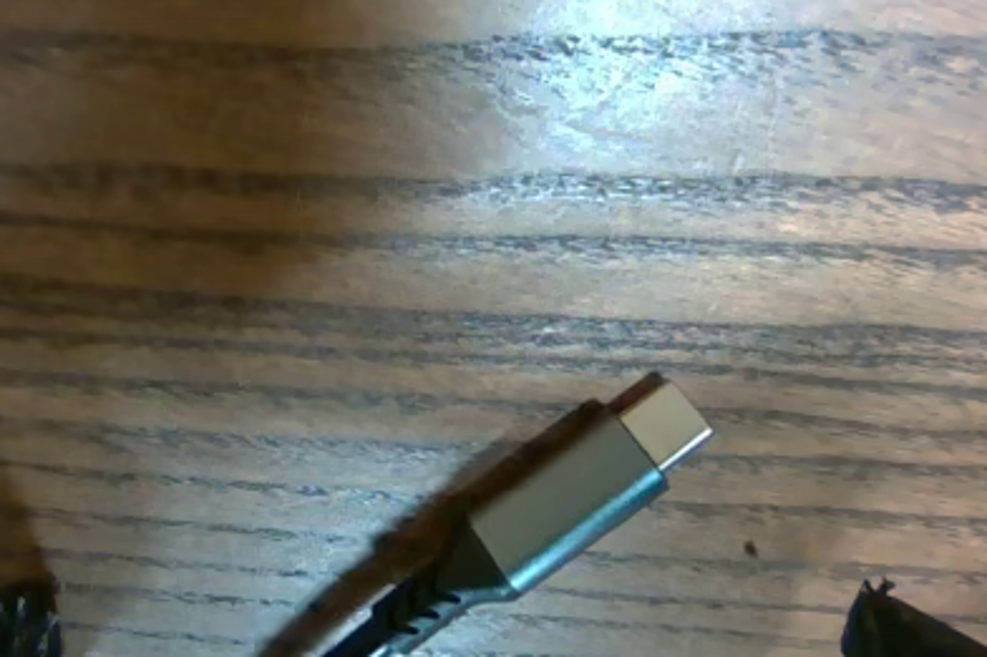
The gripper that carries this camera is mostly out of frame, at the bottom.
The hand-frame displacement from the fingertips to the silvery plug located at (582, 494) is 1.5 cm to the right, 1.4 cm up and 0.7 cm forward.
